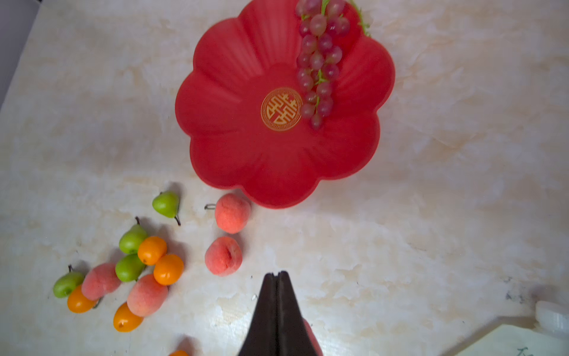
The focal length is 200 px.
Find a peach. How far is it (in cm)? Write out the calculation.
Position in the image: (149, 293)
Edges: (133, 286), (159, 307)
Size in the image = sqrt((159 - 133)**2 + (307 - 286)**2) = 33 px
Actual size ~ 3.8 cm
Depth = focal length * actual size / size in the image = 200 * 3.8 / 33 = 23.0 cm
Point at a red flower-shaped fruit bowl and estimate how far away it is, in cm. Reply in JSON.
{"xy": [253, 152], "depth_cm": 27.3}
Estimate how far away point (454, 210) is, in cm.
21.7
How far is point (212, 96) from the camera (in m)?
0.277
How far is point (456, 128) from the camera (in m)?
0.232
